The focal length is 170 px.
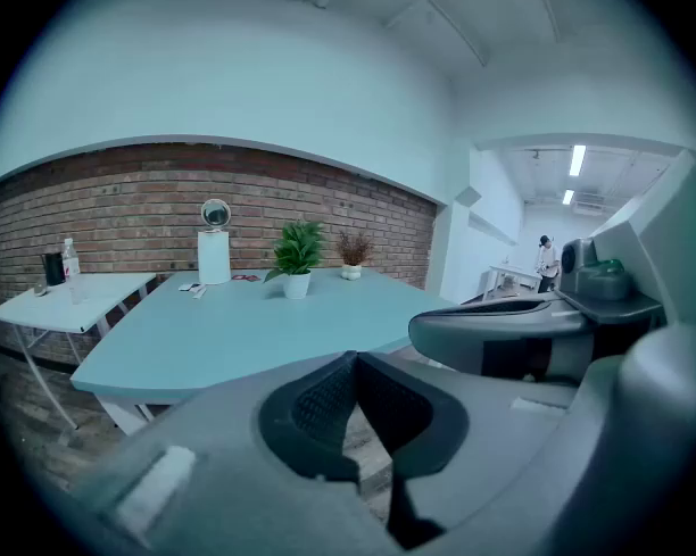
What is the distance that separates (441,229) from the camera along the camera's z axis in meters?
1.574

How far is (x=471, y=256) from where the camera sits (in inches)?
90.47

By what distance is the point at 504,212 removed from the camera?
8.282 ft

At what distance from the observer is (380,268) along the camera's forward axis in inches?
54.29

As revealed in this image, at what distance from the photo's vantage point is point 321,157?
811 mm

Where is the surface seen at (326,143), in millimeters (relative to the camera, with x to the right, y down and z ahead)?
(-119, -727, 780)

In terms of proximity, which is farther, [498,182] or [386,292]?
[498,182]

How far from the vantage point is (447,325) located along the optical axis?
0.290ft

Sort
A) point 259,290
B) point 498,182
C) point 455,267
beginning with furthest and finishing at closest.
point 498,182
point 455,267
point 259,290

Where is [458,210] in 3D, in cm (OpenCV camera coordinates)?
(114.6, -68.9, 150.9)

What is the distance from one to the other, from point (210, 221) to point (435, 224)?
1.851 m

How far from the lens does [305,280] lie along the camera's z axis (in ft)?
1.882

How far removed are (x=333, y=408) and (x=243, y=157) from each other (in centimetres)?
107.6

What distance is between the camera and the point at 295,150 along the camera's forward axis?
730 millimetres

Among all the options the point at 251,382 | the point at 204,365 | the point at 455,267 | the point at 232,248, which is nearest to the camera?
the point at 251,382

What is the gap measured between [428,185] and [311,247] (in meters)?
1.271

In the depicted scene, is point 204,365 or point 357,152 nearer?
point 204,365

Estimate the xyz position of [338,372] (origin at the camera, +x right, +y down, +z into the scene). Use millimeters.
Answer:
(-5, 50, 85)

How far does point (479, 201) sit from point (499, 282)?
323.6 cm

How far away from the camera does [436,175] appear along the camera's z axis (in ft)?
4.224

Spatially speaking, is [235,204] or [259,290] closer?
[259,290]

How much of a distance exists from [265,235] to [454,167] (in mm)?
1803

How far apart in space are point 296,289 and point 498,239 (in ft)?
14.216
